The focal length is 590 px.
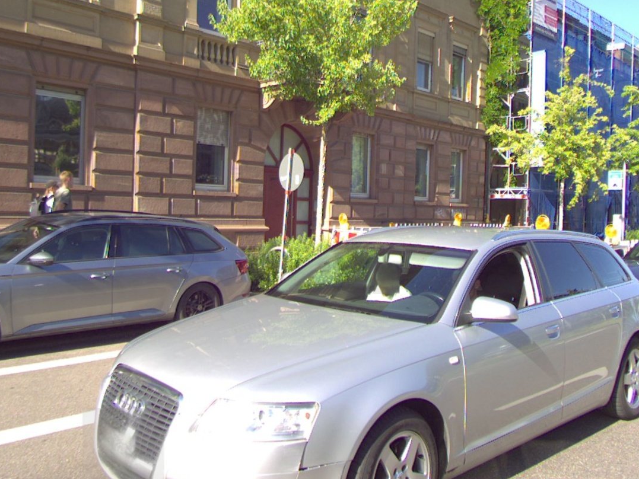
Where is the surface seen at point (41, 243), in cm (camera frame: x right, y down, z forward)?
(-304, 5, 623)

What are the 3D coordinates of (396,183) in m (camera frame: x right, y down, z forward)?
(2.40, -1.70, 18.66)

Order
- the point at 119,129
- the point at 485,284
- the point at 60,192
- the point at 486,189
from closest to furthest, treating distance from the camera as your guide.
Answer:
the point at 485,284
the point at 60,192
the point at 119,129
the point at 486,189

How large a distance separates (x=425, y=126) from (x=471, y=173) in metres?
3.36

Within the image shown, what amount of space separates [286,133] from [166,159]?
14.8ft

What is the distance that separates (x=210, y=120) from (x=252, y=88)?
1374 mm

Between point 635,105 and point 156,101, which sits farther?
point 635,105

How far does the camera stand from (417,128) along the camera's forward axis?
64.0 feet

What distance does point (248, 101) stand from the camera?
564 inches

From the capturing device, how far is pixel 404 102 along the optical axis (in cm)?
1879

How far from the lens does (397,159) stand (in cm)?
1868

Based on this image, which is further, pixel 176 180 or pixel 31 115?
pixel 176 180

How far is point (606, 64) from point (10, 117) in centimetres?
2478

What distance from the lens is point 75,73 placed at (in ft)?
37.0

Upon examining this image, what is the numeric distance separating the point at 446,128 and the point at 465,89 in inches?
86.1

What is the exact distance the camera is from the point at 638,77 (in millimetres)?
28979

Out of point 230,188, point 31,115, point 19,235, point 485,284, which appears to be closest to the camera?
point 485,284

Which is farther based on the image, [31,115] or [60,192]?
[31,115]

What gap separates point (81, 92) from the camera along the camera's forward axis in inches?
458

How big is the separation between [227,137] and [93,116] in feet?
11.5

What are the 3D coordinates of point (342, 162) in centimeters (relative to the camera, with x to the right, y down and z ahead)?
(63, -213, 1688)

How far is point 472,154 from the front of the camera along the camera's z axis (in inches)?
865

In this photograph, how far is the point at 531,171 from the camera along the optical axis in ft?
71.8
